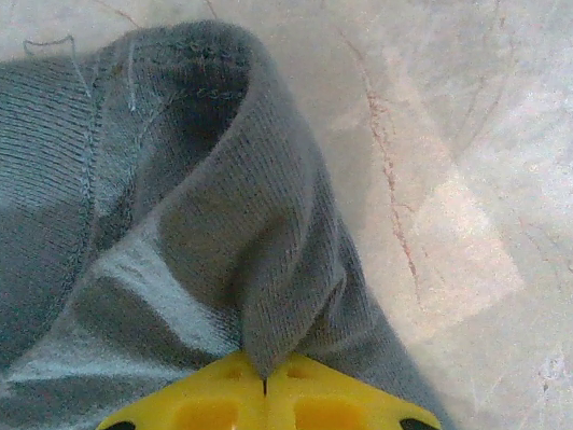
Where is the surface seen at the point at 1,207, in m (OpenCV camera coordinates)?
(-0.054, -0.001, 0.076)

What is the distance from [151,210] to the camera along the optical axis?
7.7 cm

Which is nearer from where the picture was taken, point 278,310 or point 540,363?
point 278,310

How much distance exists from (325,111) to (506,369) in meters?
0.078

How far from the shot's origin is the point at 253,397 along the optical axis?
69mm

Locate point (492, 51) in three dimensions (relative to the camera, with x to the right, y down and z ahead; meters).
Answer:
(0.035, -0.028, 0.073)

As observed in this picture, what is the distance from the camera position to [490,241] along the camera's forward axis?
0.089 metres

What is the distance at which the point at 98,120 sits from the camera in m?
0.070

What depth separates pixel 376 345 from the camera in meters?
0.092

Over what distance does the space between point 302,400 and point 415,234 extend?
3.9 cm

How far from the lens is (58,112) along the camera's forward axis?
6.9 centimetres

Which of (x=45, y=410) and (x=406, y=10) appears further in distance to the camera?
(x=45, y=410)

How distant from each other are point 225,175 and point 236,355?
0.038 meters

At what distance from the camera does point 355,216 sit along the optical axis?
0.273ft

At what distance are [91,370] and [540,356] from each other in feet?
0.336

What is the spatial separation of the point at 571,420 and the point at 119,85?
13.4 cm

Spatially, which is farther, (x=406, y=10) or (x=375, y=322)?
(x=375, y=322)

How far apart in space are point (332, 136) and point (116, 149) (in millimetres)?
38

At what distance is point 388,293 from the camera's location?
0.091 m

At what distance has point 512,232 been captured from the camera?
0.289ft

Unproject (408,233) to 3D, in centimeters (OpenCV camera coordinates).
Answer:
(2.4, 0.4, 8.6)
